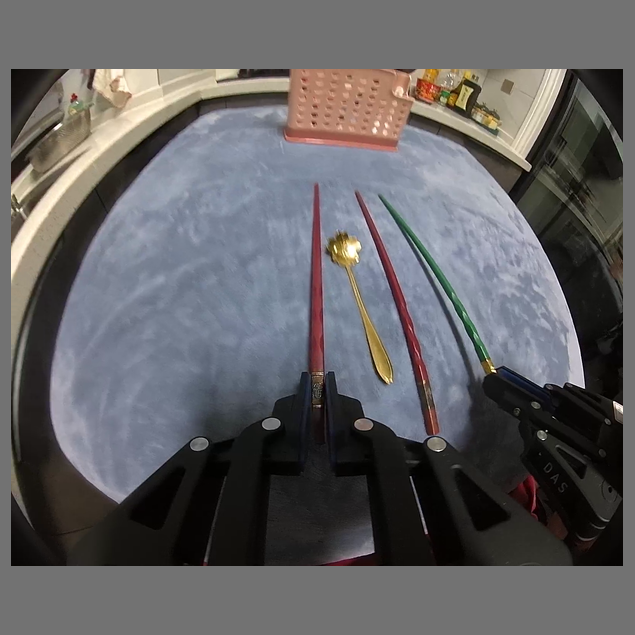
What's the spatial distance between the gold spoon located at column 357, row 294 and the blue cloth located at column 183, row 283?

A string stretched from the gold spoon located at column 357, row 294 to the blue cloth located at column 183, row 283 would measure 136 millimeters.

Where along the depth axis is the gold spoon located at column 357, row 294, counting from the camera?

The z-distance from the camera to the gold spoon located at column 357, row 294 is 174 millimeters.

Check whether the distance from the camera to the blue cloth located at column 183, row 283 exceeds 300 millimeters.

No

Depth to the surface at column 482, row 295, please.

The estimated depth of the surface at column 482, row 295 from the camera is 193 millimeters.

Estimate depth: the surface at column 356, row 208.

The surface at column 356, row 208 sits 218 millimeters from the camera.

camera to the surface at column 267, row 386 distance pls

From where the picture was taken, the surface at column 267, row 386 is about 139 millimeters away.

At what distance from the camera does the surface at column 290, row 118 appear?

The image puts the surface at column 290, row 118 at a depth of 247 millimeters.

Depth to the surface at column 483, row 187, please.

The depth of the surface at column 483, row 187 is 318 millimeters.

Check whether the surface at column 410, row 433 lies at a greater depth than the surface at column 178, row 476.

Yes

